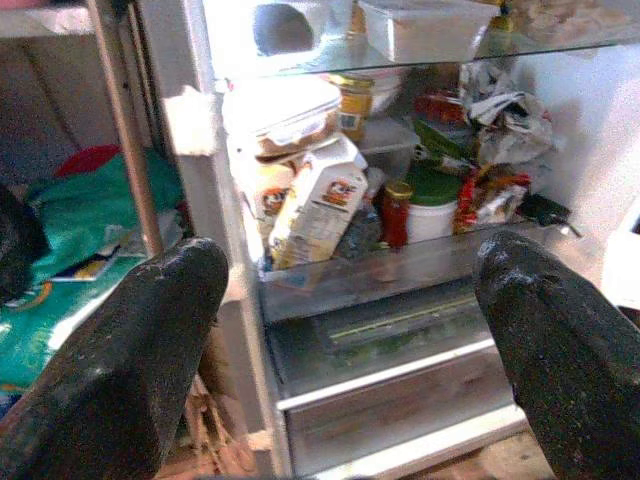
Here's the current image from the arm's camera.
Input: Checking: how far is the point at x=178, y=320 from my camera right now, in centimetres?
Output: The range from the camera to the point at x=178, y=320 is 7.5 centimetres.
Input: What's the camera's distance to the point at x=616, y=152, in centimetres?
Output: The depth of the point at x=616, y=152 is 53.0 centimetres.
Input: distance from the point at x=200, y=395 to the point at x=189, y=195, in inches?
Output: In the real scene, the point at x=200, y=395 and the point at x=189, y=195 are separated by 21.1 inches, point to point.
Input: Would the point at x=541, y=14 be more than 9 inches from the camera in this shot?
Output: Yes.
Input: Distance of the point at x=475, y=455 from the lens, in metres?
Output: The distance from the camera to the point at x=475, y=455 is 0.801 metres.
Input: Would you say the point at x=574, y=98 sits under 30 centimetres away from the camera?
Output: No.
